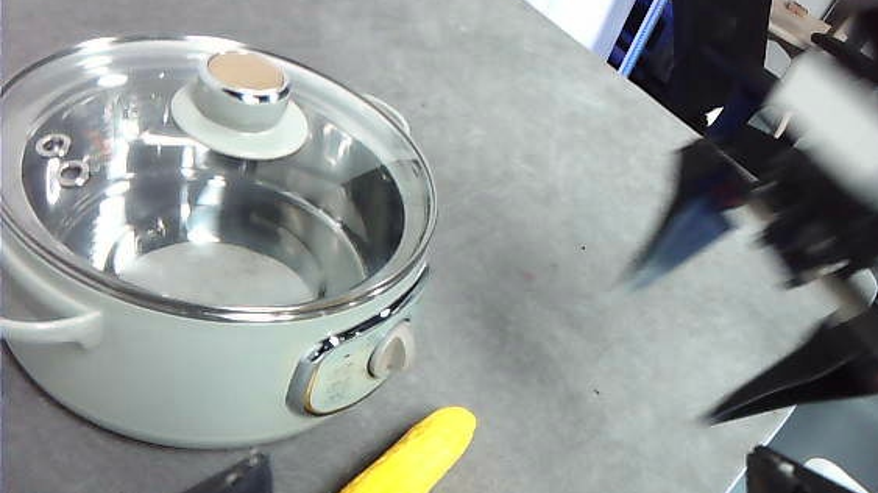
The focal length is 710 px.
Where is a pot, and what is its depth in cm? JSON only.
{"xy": [173, 378], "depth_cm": 35.9}
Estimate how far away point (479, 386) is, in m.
0.548
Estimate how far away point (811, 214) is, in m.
0.315
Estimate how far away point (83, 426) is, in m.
0.419
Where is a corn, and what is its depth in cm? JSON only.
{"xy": [398, 484], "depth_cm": 42.9}
